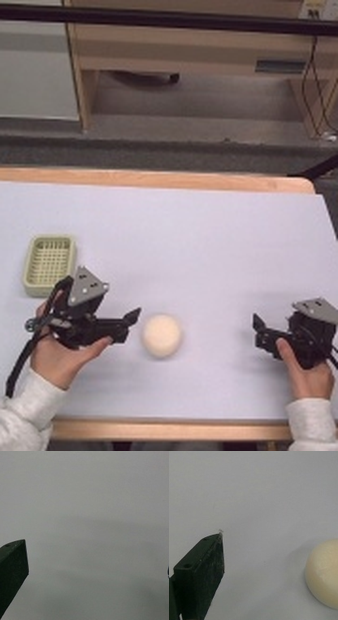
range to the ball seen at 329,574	15.2 centimetres
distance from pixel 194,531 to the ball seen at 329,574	16.5 centimetres
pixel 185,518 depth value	24.1 centimetres
